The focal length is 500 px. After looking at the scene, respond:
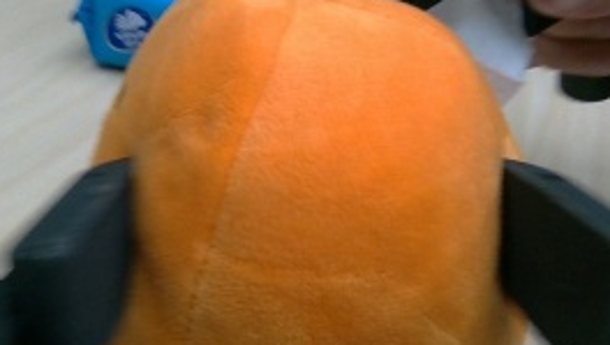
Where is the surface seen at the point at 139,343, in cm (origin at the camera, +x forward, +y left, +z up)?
(7.8, 2.6, -2.7)

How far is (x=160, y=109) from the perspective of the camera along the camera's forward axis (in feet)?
0.266

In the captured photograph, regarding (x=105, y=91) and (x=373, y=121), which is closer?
(x=373, y=121)

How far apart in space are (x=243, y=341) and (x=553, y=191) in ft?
0.174

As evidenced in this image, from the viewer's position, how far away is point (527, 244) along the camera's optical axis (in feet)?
0.279

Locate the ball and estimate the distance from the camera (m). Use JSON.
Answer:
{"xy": [313, 200], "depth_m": 0.074}

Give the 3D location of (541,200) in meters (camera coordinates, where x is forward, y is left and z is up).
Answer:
(0.081, -0.037, -0.004)

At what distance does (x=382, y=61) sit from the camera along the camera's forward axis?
80 mm

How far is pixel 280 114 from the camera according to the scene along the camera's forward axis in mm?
75

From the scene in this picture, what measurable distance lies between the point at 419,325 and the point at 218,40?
0.054m

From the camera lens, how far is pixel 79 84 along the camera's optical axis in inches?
11.89

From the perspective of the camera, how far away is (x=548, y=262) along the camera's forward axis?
8.0 centimetres

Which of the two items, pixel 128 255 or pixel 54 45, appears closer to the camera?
pixel 128 255

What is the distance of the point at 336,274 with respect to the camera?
0.075m

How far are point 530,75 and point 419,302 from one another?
351 millimetres

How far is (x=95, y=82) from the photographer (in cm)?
30.6

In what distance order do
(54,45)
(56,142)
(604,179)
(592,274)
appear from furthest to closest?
(54,45) → (604,179) → (56,142) → (592,274)
